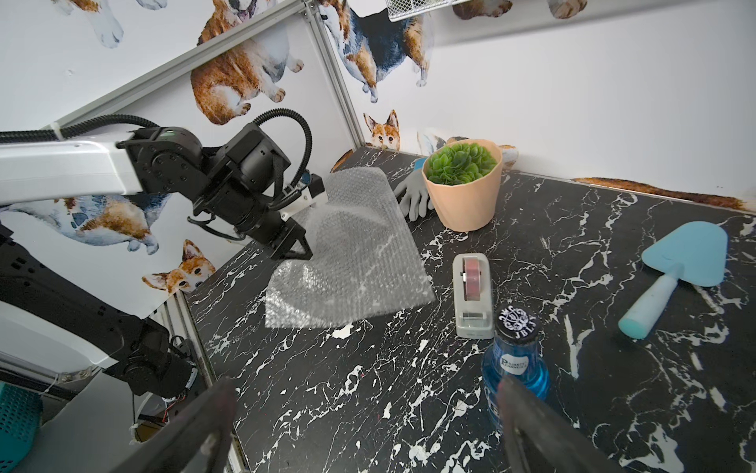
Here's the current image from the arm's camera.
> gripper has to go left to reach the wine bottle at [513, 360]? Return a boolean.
false
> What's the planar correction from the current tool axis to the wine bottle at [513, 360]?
It's 4.2 in to the right and 2.9 in down in the gripper's frame.
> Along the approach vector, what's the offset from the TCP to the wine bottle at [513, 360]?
Roughly 3.0 in ahead of the tips.
